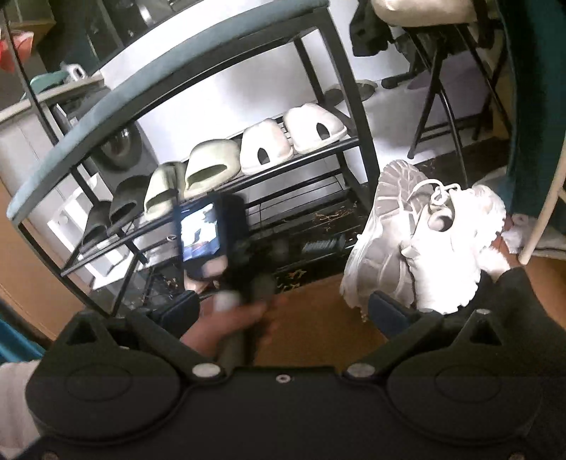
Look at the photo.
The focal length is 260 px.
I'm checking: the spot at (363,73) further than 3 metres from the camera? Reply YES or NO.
NO
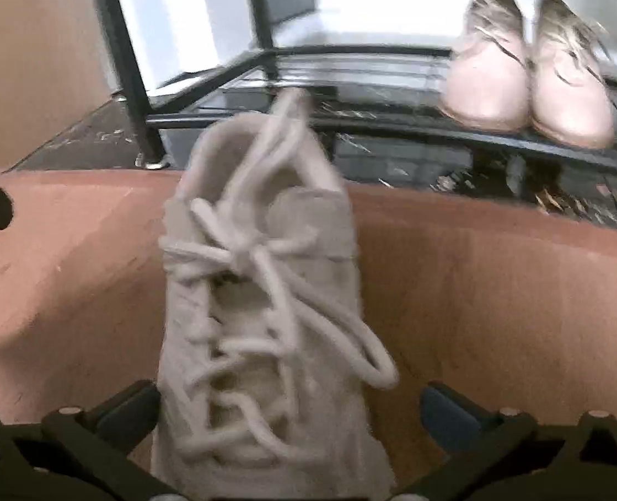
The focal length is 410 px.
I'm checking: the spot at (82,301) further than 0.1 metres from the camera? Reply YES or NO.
YES
